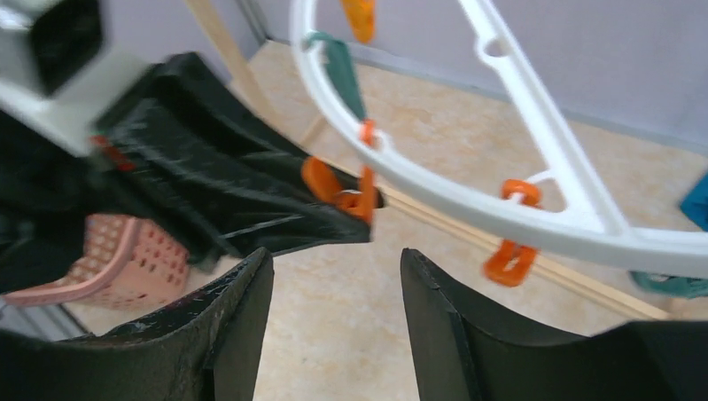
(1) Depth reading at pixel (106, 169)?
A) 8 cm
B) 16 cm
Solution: B
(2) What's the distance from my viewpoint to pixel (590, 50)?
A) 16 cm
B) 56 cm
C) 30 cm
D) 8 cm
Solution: B
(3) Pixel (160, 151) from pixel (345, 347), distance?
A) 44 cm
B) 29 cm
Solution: A
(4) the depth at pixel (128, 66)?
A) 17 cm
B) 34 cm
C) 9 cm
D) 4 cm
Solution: A
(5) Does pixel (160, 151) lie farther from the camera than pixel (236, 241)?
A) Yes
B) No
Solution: B
